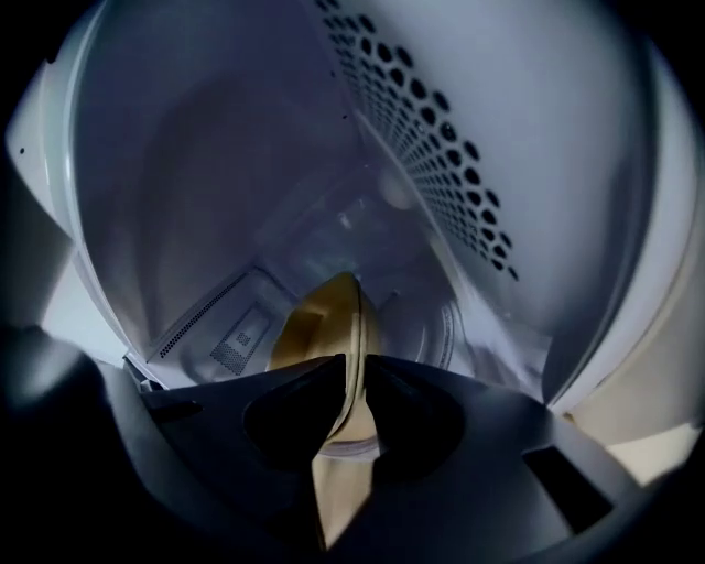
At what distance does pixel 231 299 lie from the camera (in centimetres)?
26.1

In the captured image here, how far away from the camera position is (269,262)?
325 mm

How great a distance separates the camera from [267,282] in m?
0.331

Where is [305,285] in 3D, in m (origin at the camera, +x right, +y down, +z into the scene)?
(-0.101, 0.016, 0.345)

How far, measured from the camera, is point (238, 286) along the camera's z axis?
0.279m

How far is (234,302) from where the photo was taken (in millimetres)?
263

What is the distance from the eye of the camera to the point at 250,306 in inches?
11.51

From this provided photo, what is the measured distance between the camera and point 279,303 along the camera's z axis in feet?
1.116

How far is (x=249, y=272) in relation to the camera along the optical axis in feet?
1.003

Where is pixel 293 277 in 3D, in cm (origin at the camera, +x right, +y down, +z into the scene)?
(-12.5, -0.2, 33.7)

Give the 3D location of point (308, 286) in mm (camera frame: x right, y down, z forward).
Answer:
(-93, 19, 344)

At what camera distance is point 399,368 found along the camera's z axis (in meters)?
0.078
